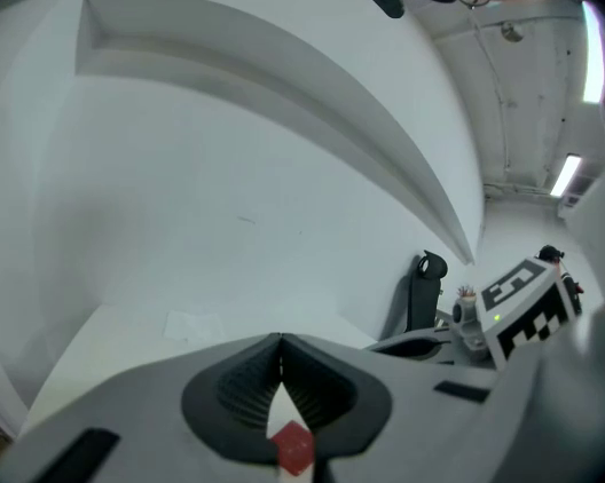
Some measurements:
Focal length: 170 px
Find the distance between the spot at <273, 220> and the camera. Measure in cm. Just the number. 47.6
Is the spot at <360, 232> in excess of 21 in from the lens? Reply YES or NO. YES
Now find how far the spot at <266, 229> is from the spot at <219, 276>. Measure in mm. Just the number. 180
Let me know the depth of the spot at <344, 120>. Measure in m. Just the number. 0.564
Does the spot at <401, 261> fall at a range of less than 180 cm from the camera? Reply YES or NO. YES
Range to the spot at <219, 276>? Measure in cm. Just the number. 41.2
